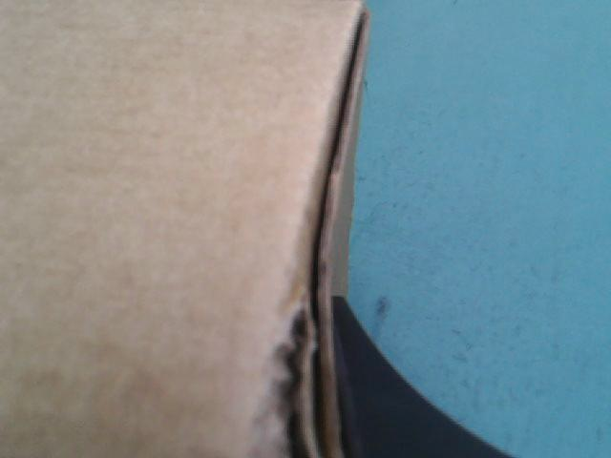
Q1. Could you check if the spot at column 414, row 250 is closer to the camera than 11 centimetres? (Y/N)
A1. N

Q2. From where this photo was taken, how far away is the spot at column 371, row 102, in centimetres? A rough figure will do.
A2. 30 centimetres

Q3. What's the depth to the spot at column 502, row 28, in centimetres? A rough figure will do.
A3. 31 centimetres

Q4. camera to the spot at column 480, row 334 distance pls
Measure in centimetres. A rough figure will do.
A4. 24 centimetres

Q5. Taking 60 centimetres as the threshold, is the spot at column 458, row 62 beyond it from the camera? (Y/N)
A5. N

